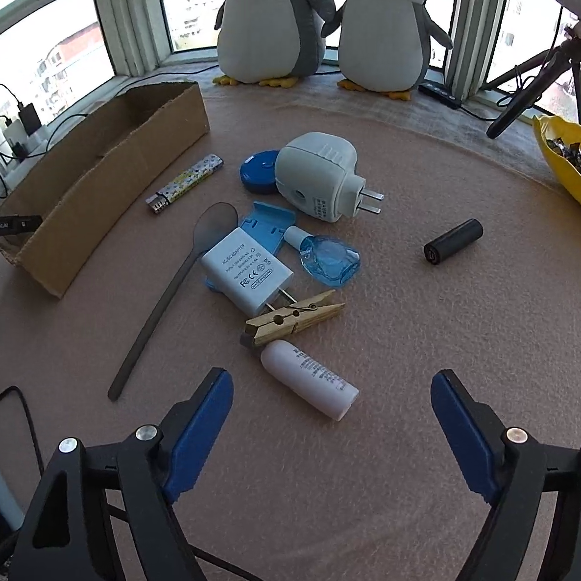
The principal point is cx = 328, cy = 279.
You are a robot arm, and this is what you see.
[request] in camera coordinates (x right, y down, z forward), what is the position of the clothespin? use inches.
[reply] [-0.8, 0.6, 6.3]
[request] How many inches is the small white bottle from the camera along each axis? The axes are x right, y down, z forward; give signed x, y, z.
[reply] [-0.4, 1.7, 5.8]
